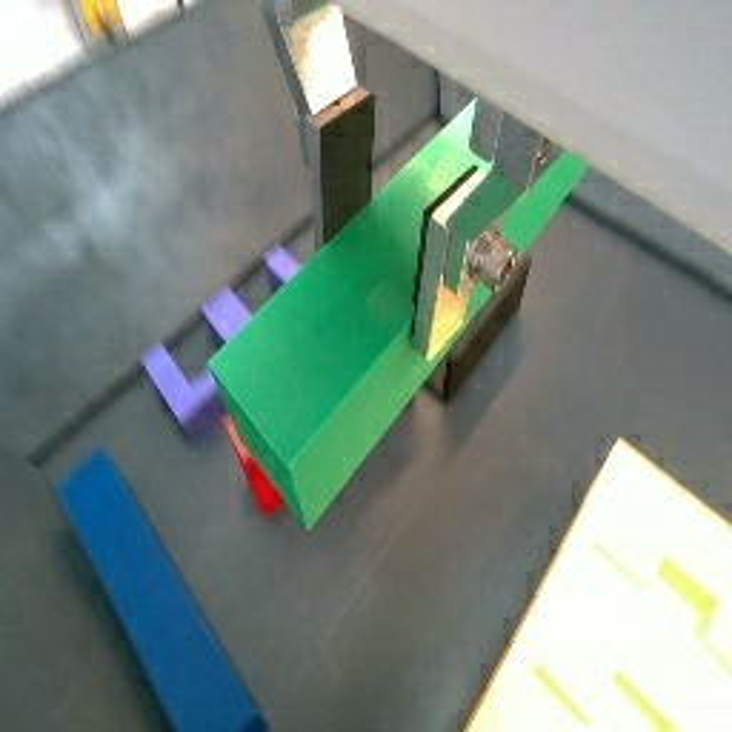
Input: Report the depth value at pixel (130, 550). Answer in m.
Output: 0.307
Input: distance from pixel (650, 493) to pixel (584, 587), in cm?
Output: 7.1
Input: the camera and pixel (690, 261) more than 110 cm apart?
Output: nope
